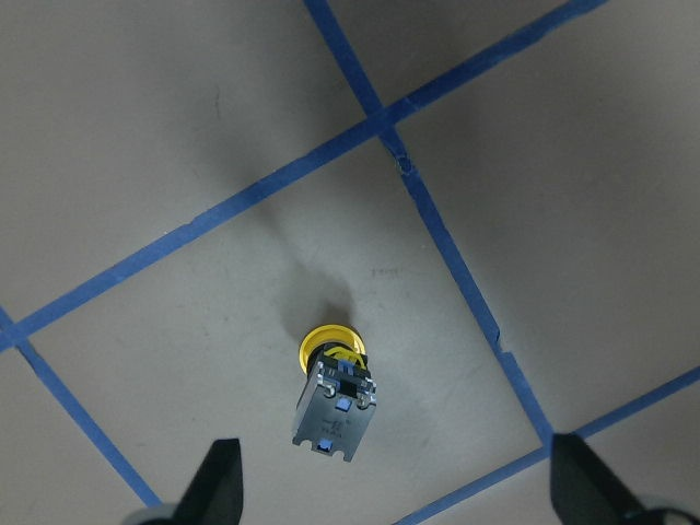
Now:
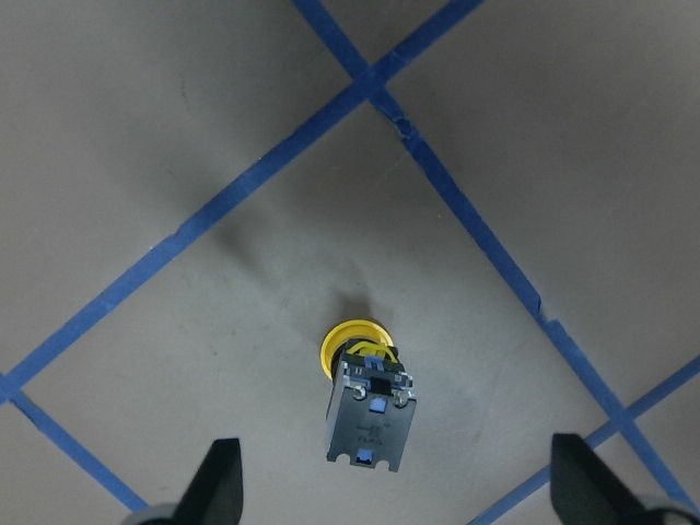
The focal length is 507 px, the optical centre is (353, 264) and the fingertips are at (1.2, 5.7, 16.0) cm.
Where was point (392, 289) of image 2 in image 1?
[371, 302]
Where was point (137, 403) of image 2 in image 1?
[129, 366]
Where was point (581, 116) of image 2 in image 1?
[560, 179]
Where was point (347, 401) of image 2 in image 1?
[317, 397]
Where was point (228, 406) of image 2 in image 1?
[210, 381]
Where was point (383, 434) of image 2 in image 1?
[344, 429]
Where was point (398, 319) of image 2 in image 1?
[373, 330]
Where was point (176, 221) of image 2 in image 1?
[192, 214]
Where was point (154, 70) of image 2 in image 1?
[194, 79]
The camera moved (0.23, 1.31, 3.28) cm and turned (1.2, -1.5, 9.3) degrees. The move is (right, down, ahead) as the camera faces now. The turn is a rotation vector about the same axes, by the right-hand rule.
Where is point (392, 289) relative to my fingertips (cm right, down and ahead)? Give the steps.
Match in image 1: (371, 302)
Lens distortion: small
Corrected for the turn = (371, 302) rotated by (-1.2, 1.5, -9.3) degrees = (391, 308)
Parallax in y = 308 - 289 = 19 px
Pixels from centre = 308 - 264 = 44 px
Depth = (focal length * move down - pixels from centre * move ahead) / parallax = (507 * 1.31 - 44 * 3.28) / 19 = (664.17 - 144.32) / 19 = 519.85 / 19 = 27.4 cm
Right of the camera = (x - centre x) * depth / focal length = (392 - 353) * 27.4 / 507 = 2.1 cm
Down from the camera = (y - centre y) * depth / focal length = (289 - 264) * 27.4 / 507 = 1.4 cm
From the fingertips = (right, down, depth) - fingertips = (2.1, 1.4, 27.4) - (1.2, 5.7, 16.0) = (0.9, -4.3, 11.4) cm
Would the fingertips close on that exact spot? no
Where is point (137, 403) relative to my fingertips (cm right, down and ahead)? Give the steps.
Match in image 1: (129, 366)
Lens distortion: small
Corrected for the turn = (129, 366) rotated by (-1.2, 1.5, -9.3) degrees = (164, 410)
Parallax in x = 164 - 137 = 27 px
Pixels from centre = 164 - 353 = -189 px
Depth = (focal length * move right - pixels from centre * move ahead) / parallax = (507 * 0.23 - (-189) * 3.28) / 27 = (116.61 - (-619.92)) / 27 = 736.53 / 27 = 27.3 cm
Right of the camera = (x - centre x) * depth / focal length = (137 - 353) * 27.3 / 507 = -11.6 cm
Down from the camera = (y - centre y) * depth / focal length = (403 - 264) * 27.3 / 507 = 7.5 cm
From the fingertips = (right, down, depth) - fingertips = (-11.6, 7.5, 27.3) - (1.2, 5.7, 16.0) = (-12.8, 1.8, 11.3) cm
Would the fingertips close on that exact spot? no
